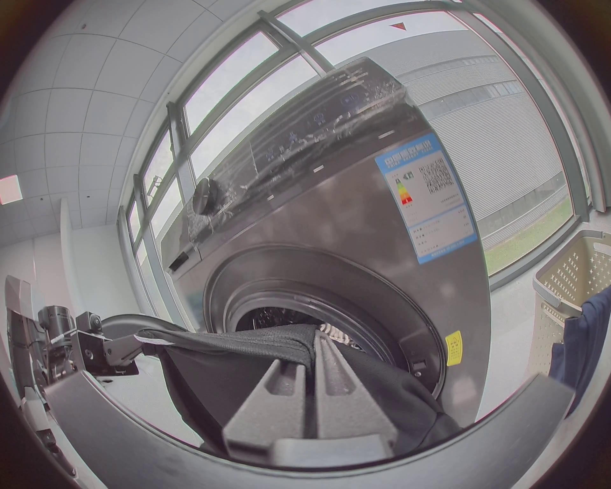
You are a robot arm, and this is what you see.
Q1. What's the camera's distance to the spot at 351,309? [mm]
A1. approximately 186 millimetres

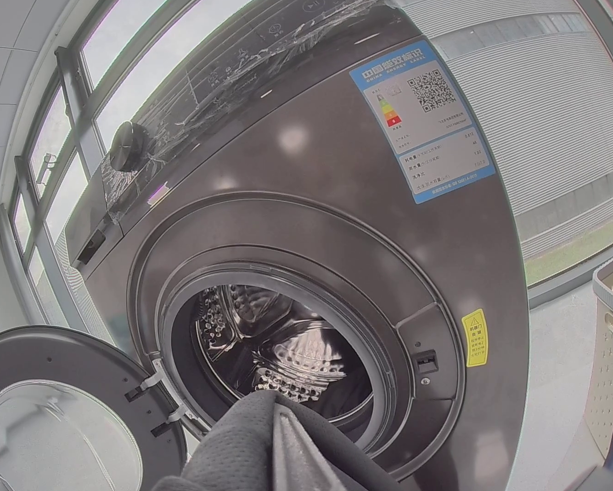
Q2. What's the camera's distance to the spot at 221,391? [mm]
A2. approximately 356 millimetres

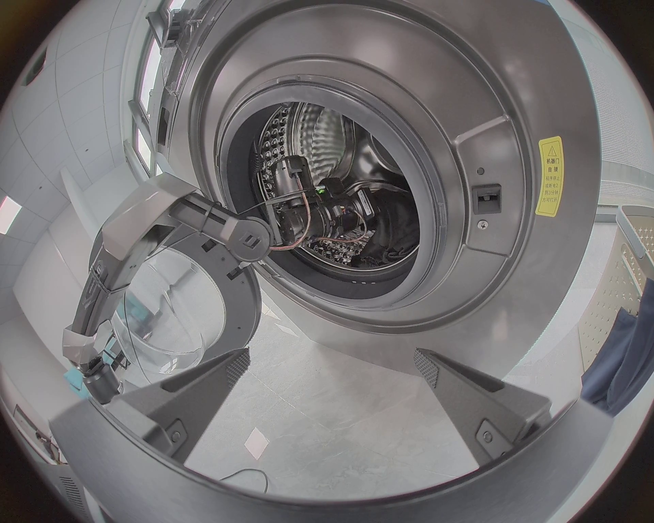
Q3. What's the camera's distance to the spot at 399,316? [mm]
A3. approximately 259 millimetres

